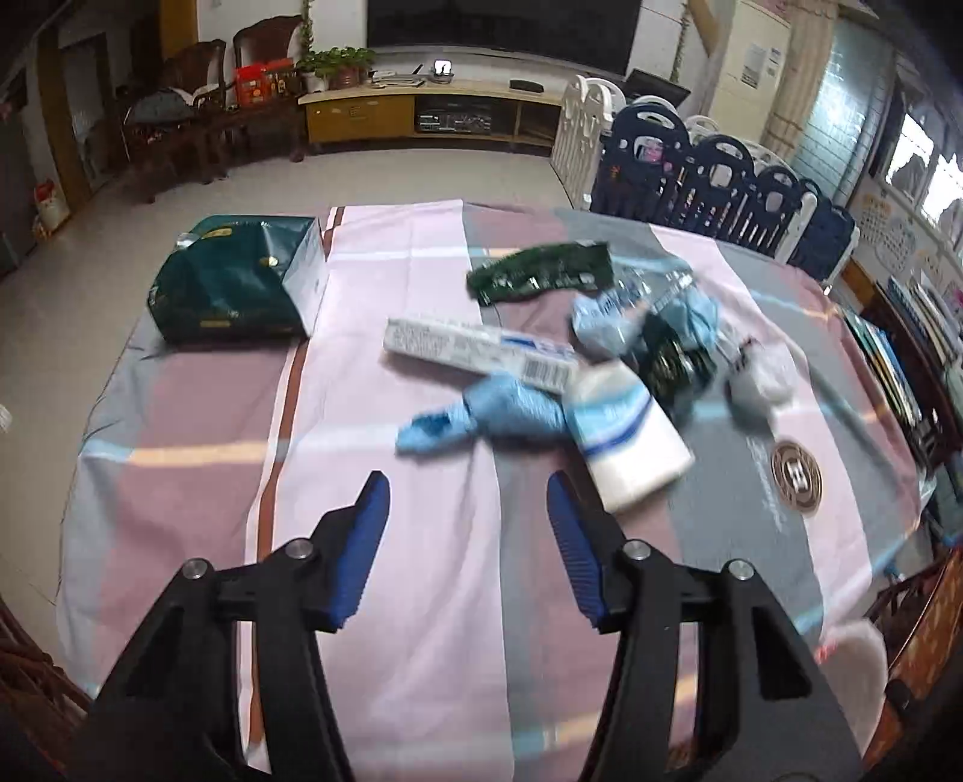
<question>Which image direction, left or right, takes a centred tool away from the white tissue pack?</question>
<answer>Left</answer>
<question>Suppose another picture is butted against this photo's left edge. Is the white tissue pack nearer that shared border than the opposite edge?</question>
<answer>No</answer>
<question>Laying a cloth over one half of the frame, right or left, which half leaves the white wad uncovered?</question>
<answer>Left</answer>
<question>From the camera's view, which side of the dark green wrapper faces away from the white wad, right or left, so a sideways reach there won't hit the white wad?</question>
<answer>Left</answer>
